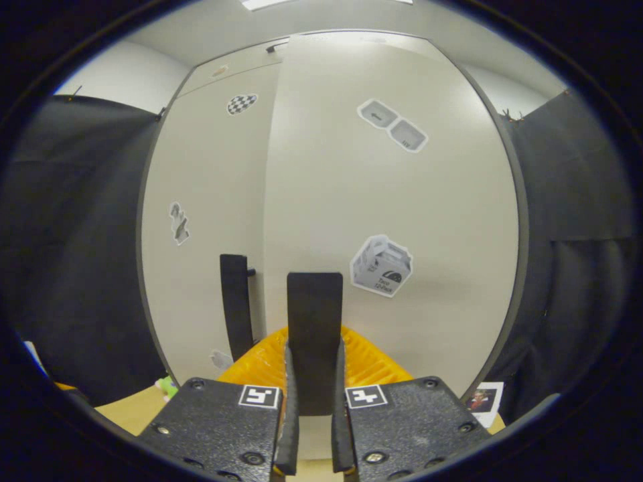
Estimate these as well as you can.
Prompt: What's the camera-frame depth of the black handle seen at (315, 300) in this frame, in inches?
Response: 4.4 in

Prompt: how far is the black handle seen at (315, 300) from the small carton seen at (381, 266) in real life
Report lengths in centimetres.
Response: 6.0 cm

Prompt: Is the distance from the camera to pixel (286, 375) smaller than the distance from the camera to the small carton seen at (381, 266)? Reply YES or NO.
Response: YES

